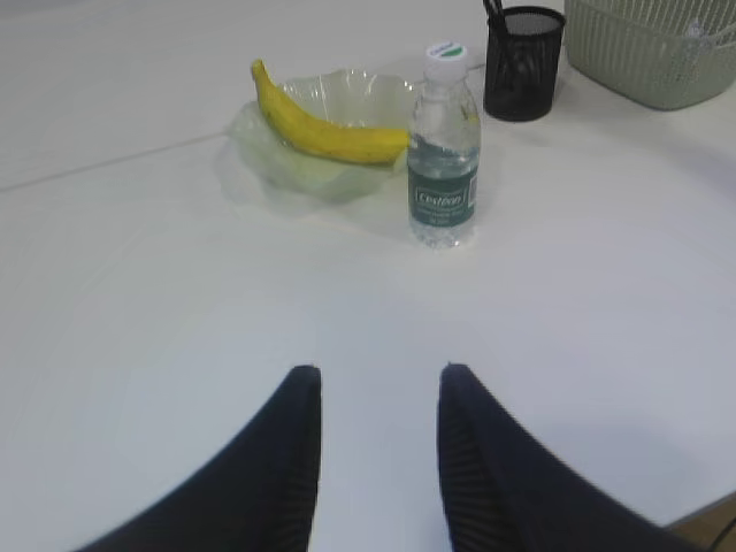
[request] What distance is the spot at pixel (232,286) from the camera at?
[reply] 0.499 m
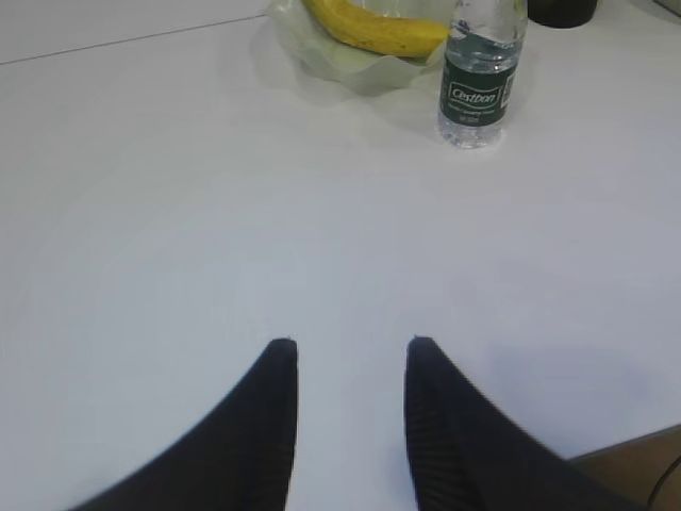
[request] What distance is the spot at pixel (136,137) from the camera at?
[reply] 0.521 m
